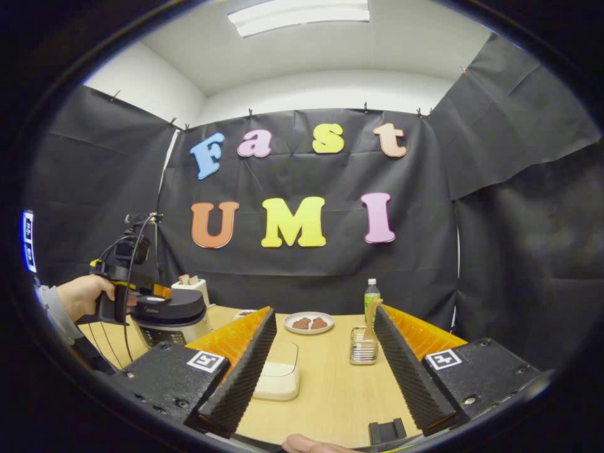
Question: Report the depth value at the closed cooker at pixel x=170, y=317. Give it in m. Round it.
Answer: The depth is 0.35 m.

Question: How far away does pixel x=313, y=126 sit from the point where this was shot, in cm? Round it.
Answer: Somewhere near 116 cm.

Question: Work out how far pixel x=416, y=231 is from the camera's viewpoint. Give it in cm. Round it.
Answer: Its depth is about 97 cm.

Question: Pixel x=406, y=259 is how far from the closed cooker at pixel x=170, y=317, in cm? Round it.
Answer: About 106 cm.

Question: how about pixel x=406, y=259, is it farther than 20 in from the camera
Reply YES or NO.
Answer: YES

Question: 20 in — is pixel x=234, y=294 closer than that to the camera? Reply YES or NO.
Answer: NO

